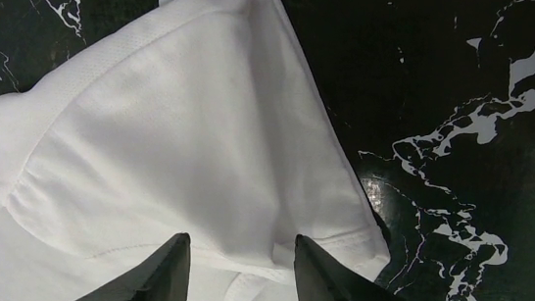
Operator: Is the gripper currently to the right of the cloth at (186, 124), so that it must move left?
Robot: yes
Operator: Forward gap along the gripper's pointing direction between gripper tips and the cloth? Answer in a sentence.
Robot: The along-axis distance from the fingertips to the cloth works out to 4.6 centimeters.
